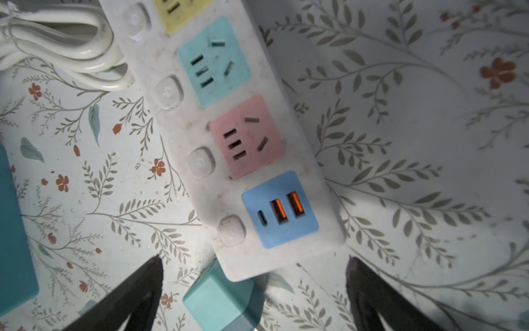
Using the teal cube plug as the origin, is the white power strip up or down along the image's vertical axis?
up
Please indicate whether the gripper jaws are to the right or left of the teal cube plug in the image.
right
To place the white power strip at the horizontal centre of the image, should we move it left or right?
right
